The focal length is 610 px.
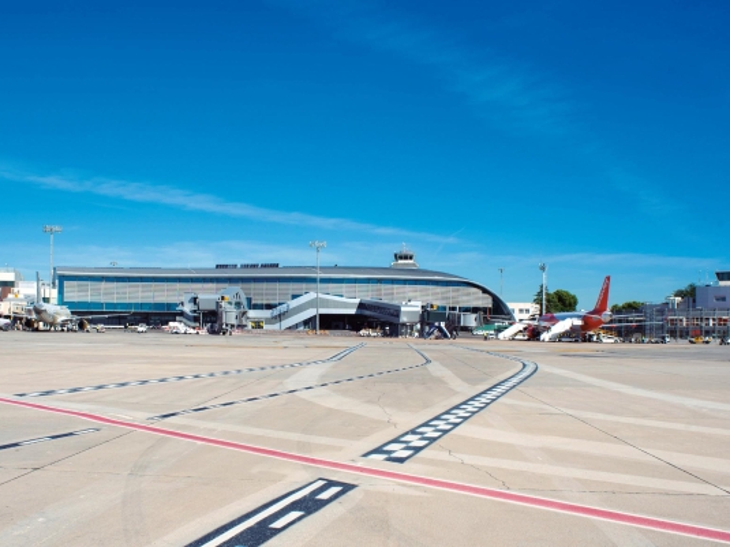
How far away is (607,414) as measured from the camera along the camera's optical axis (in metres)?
15.7

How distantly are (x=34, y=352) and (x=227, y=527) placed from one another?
38.2 meters

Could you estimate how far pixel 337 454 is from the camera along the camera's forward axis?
9987mm

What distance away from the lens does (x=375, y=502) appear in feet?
24.0

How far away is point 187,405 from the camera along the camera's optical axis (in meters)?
15.8

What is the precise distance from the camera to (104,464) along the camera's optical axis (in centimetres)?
912

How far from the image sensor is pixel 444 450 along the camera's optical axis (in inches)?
414

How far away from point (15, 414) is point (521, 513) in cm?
1201

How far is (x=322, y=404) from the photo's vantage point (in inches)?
647

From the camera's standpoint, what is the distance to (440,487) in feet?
26.5

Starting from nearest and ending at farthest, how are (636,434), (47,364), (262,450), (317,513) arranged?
(317,513) → (262,450) → (636,434) → (47,364)

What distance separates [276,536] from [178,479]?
9.27 ft

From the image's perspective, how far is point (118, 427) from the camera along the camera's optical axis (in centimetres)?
1238

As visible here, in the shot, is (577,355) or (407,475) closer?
(407,475)

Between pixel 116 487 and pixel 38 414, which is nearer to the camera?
pixel 116 487

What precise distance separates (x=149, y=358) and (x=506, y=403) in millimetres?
24439

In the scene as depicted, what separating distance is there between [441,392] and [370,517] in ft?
44.4

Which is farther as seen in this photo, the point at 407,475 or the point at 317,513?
the point at 407,475

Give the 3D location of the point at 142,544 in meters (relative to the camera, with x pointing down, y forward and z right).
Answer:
(2.58, 5.79, -2.11)

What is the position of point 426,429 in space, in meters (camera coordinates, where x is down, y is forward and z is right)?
(3.23, 12.73, 1.27)

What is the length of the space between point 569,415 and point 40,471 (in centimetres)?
1172

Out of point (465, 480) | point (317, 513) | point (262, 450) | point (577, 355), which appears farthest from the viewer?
point (577, 355)

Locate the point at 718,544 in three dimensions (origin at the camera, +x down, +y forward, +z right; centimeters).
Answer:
(270, 612, 350)
